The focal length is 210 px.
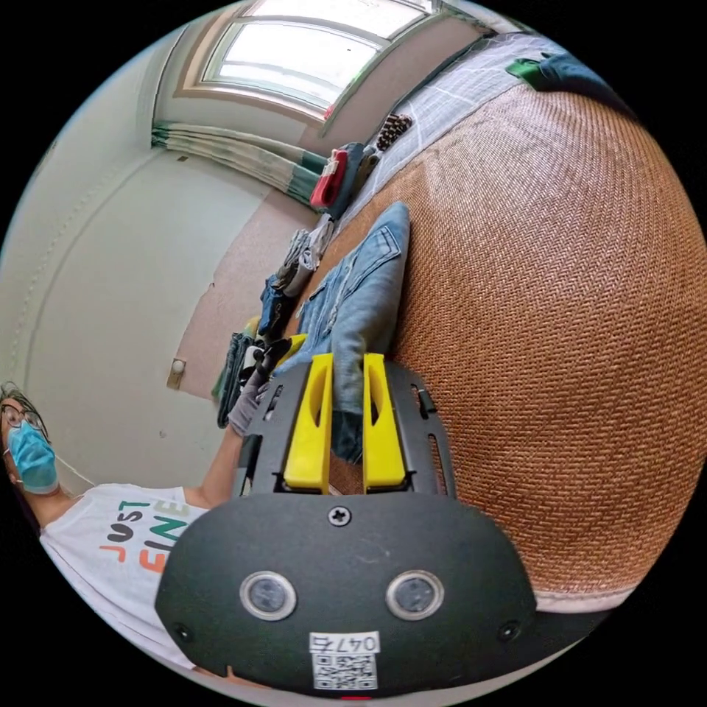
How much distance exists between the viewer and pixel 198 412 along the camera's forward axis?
125.2cm

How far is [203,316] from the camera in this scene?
131.8cm

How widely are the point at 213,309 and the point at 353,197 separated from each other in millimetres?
1294

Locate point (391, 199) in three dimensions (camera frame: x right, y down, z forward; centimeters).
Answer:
(9.0, -39.9, 42.2)

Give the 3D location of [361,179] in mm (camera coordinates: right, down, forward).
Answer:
(29, -776, 694)

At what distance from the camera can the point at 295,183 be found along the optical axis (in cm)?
152.6

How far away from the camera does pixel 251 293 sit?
151.8 cm

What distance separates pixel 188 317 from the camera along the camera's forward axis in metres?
1.260

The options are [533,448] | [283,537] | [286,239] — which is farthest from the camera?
[286,239]

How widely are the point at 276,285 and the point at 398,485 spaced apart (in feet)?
3.474

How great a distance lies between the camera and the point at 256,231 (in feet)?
5.029

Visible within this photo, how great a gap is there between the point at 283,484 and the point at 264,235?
2068mm

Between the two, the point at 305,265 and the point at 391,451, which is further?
the point at 305,265

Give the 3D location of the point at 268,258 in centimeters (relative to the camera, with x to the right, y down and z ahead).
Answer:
(-75.6, -88.0, 159.5)

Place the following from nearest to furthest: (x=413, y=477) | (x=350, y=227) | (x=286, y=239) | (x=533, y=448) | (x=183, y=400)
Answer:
(x=413, y=477) → (x=533, y=448) → (x=350, y=227) → (x=183, y=400) → (x=286, y=239)

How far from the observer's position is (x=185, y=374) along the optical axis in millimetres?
1230

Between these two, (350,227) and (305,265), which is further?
(305,265)

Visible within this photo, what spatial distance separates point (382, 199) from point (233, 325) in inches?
55.83

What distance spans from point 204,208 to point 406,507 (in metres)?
2.294

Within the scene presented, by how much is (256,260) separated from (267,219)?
460 mm

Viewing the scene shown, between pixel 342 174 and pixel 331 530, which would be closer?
pixel 331 530

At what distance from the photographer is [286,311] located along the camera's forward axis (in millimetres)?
996

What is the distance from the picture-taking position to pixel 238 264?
4.790 ft
